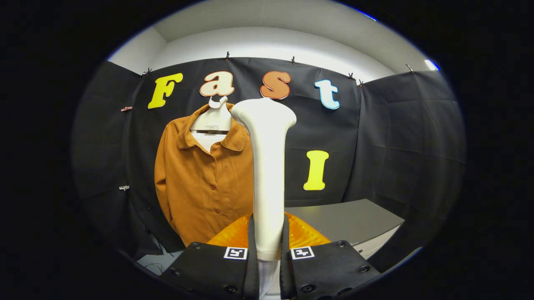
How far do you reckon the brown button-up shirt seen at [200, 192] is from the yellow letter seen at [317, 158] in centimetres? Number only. 72.9
